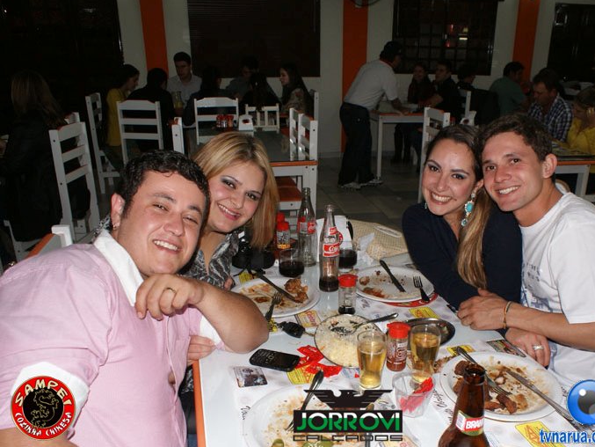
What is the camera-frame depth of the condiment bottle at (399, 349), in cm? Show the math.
Edge pixels: (399, 321), (395, 371)
Real size parallel to the image plane ≈ 10.9 cm
Size in the image = √((399 - 395)² + (371 - 321)²) = 50 px
Focal length ≈ 520 px
Distance from the camera = focal length × real size / size in the image = 520 × 10.9 / 50 = 113.4 cm
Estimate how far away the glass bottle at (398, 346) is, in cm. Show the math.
Edge pixels: (399, 321), (395, 371)
Real size parallel to the image plane ≈ 10.9 cm
Size in the image = √((399 - 395)² + (371 - 321)²) = 50 px
Distance from the camera = focal length × real size / size in the image = 520 × 10.9 / 50 = 113.4 cm
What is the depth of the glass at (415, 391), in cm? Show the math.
Edge pixels: (409, 372), (409, 416)
Real size parallel to the image plane ≈ 9.3 cm
Size in the image = 416 - 372 = 44 px
Distance from the camera = focal length × real size / size in the image = 520 × 9.3 / 44 = 109.9 cm
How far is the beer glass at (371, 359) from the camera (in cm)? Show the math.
Edge pixels: (371, 330), (371, 389)
Real size parallel to the image plane ≈ 13.2 cm
Size in the image = 389 - 330 = 59 px
Distance from the camera = focal length × real size / size in the image = 520 × 13.2 / 59 = 116.3 cm
